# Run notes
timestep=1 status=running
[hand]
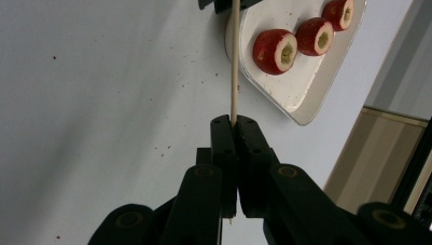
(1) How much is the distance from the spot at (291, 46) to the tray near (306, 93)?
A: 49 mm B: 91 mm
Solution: B
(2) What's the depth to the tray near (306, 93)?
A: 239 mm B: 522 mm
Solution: A
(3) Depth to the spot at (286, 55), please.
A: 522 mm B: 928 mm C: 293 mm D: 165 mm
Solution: D
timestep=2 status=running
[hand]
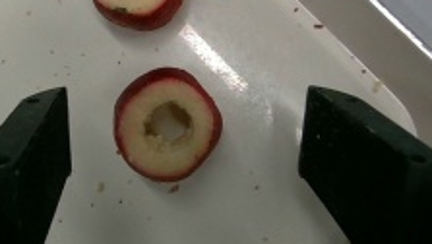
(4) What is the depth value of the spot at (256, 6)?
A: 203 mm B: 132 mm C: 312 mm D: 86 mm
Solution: B
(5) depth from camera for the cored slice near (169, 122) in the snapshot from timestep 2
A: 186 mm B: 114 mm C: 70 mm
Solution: B
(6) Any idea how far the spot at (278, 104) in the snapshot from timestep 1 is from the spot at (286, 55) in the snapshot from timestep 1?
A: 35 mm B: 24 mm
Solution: A
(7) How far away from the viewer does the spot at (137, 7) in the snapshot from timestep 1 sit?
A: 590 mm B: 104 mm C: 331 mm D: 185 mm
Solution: B
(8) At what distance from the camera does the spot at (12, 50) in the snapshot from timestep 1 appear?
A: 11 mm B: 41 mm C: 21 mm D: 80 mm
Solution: D
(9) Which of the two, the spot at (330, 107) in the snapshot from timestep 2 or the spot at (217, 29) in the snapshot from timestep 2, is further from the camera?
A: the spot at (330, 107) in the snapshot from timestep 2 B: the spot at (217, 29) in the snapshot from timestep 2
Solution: B
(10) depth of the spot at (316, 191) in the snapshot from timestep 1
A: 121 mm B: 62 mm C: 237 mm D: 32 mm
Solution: B
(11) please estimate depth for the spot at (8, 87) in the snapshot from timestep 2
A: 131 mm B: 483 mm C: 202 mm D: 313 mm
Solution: A
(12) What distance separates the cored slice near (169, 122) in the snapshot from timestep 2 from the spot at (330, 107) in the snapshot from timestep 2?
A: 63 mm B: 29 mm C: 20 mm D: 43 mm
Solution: D
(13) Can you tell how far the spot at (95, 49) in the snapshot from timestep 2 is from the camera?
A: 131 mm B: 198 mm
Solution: A
